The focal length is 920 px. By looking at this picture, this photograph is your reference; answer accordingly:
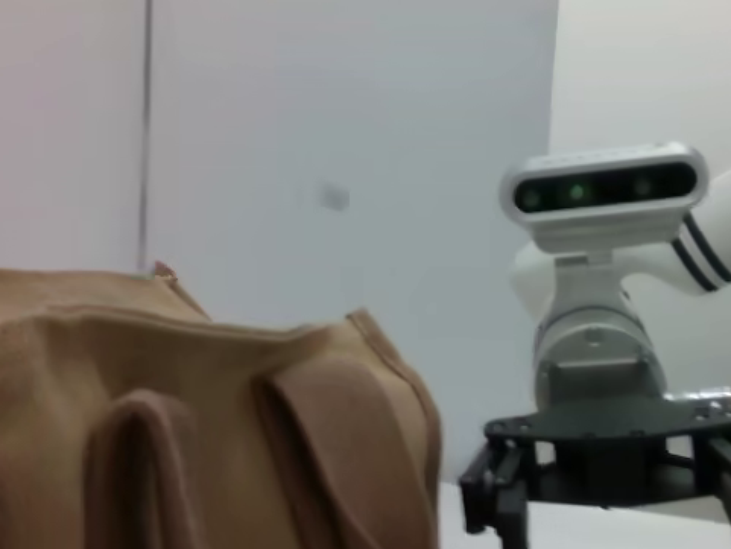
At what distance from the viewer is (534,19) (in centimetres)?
85.9

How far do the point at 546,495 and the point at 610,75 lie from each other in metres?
1.80

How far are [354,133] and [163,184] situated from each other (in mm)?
209

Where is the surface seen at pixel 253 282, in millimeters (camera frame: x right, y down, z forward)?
(-114, 8, 935)

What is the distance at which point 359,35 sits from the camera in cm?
89.7

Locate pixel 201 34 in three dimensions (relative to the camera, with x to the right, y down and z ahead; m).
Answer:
(-0.165, -0.242, 0.939)

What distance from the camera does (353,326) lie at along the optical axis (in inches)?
13.61

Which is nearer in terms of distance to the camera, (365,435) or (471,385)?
(365,435)

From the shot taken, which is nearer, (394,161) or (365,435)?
(365,435)

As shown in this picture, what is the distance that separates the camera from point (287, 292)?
926mm

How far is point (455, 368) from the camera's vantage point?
88.5 centimetres

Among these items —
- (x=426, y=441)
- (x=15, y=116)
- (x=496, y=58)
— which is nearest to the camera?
(x=426, y=441)

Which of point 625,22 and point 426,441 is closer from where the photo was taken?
point 426,441

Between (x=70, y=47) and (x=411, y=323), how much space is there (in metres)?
0.40

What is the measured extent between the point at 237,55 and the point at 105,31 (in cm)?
13.0

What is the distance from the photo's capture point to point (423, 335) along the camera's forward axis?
0.89 m

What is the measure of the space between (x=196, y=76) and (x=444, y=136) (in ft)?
0.86

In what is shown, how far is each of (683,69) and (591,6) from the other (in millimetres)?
239

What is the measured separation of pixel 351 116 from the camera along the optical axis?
90.3 centimetres

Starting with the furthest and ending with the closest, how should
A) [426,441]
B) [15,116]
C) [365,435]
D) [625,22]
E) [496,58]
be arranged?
[625,22] → [496,58] → [15,116] → [426,441] → [365,435]

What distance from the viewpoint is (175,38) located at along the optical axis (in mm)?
946

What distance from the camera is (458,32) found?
2.870ft

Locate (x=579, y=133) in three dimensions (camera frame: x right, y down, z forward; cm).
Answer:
(47.3, -31.3, 205.5)
